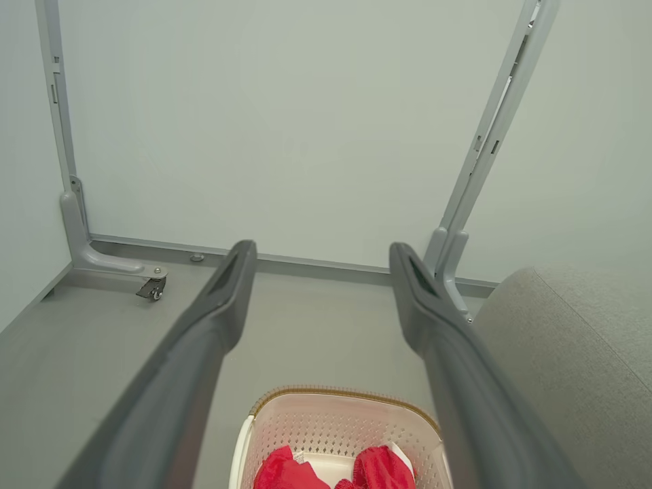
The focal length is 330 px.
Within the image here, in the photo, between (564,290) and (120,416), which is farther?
(564,290)

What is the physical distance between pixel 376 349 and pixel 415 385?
11.9cm

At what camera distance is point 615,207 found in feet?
3.16

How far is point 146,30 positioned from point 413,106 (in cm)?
60.2

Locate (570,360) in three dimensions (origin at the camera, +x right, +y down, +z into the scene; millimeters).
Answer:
(360, 171, 495)

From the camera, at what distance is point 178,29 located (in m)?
0.64

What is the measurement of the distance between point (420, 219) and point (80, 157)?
881 millimetres

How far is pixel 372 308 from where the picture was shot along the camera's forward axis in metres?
0.96

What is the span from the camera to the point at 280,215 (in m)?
0.89

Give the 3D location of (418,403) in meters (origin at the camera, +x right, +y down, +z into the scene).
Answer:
(0.194, 0.335, 0.712)

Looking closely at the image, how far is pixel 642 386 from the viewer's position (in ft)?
1.36

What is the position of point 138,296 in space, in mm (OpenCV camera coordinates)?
(-466, 130, 806)

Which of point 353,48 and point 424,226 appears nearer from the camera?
point 353,48

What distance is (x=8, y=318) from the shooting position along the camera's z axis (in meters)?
0.56

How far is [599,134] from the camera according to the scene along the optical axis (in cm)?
85.1

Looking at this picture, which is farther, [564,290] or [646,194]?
[646,194]

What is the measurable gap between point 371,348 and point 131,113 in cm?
78.7

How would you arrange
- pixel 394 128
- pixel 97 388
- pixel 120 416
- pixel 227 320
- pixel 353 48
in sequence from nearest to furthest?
pixel 120 416, pixel 227 320, pixel 97 388, pixel 353 48, pixel 394 128

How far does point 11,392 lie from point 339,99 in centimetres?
86.9

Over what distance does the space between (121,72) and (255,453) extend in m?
0.78

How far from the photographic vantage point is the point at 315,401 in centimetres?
52.6

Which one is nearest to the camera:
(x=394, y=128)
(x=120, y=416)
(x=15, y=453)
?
(x=120, y=416)

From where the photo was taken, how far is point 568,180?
90.9 cm
